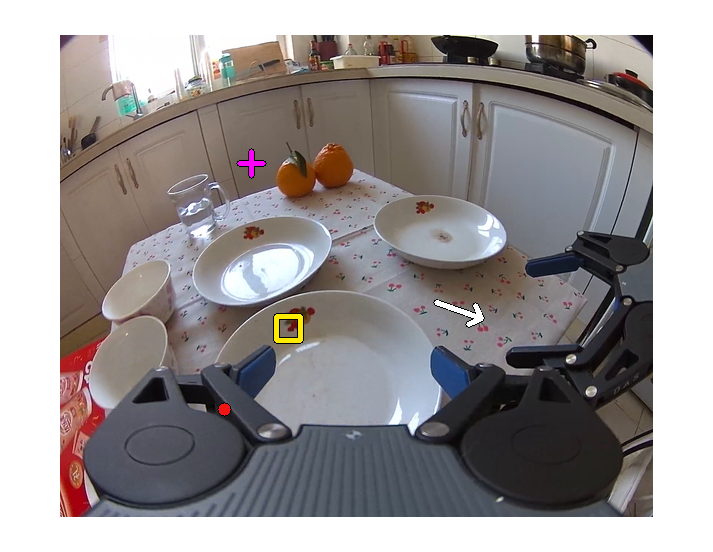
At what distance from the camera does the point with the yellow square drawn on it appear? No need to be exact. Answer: 255 millimeters
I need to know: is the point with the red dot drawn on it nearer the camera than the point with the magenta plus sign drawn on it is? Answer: yes
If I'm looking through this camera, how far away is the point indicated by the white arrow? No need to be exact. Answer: 264 millimeters
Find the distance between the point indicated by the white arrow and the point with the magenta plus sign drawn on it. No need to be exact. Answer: 1164 millimeters
